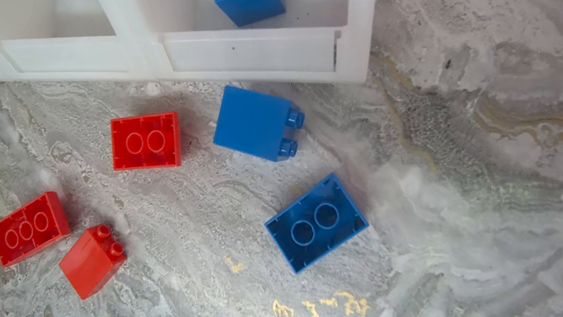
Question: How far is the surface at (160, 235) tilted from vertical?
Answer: 90°

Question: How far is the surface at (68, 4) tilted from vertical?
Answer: 89°

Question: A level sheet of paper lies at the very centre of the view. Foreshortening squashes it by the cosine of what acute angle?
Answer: 13°

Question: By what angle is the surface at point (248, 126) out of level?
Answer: 1°

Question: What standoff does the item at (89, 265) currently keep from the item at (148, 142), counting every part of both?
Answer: 47 mm

